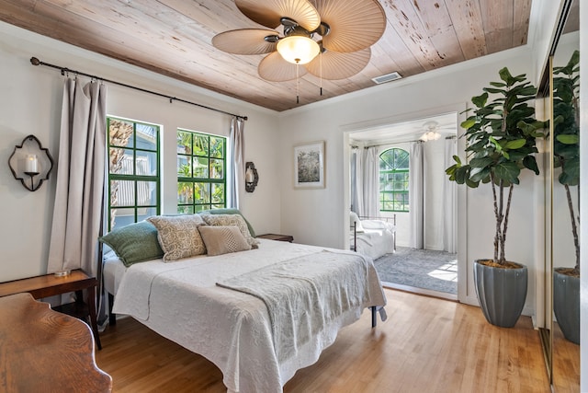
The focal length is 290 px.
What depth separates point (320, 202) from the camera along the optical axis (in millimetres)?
4344

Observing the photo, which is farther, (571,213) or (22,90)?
(22,90)

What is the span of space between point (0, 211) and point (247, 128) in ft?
9.41

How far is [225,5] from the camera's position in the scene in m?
2.08

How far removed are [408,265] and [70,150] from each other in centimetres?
475

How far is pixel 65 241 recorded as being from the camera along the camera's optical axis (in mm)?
2514

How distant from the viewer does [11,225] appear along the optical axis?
2.34 m

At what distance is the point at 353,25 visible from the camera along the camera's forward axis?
1.61 meters

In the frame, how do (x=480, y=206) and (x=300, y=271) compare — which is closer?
(x=300, y=271)

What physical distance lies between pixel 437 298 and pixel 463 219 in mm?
954

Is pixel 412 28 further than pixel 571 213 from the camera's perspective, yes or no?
Yes

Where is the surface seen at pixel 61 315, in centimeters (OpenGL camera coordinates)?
(-80, -40, -99)

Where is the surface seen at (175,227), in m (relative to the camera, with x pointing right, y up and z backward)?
(-1.11, -0.29, -2.71)

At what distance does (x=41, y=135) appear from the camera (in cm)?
249

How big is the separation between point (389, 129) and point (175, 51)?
4177 mm

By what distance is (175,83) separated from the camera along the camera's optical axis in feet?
11.3

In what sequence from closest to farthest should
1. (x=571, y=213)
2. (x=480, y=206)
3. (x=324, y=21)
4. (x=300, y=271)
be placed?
(x=571, y=213) < (x=324, y=21) < (x=300, y=271) < (x=480, y=206)

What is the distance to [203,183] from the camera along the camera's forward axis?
386cm

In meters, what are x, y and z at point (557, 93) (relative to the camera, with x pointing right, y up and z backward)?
(1.51, 0.59, -1.66)

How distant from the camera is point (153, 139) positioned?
3.34 m

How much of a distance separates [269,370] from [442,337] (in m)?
1.73

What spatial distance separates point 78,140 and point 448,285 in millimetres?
4403

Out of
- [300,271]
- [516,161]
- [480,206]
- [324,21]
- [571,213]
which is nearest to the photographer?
[571,213]
